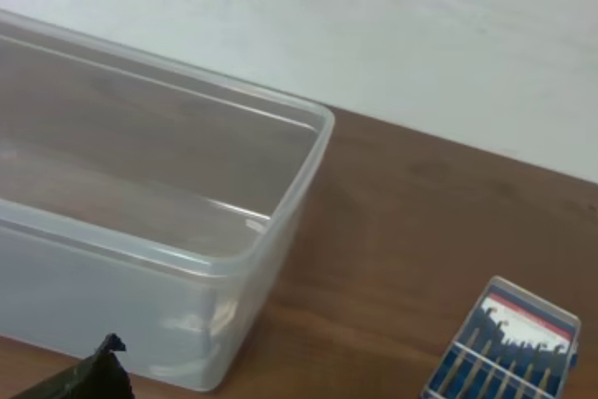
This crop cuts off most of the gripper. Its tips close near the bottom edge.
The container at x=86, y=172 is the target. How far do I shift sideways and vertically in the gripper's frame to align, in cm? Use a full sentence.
The in-plane displacement from the gripper axis to the container at x=86, y=172 amounts to 22.3 centimeters to the left and 7.5 centimeters down.
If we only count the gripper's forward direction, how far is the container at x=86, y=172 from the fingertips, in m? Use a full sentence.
The container at x=86, y=172 lies ahead of the gripper tips, along the gripper axis, by 0.299 meters.
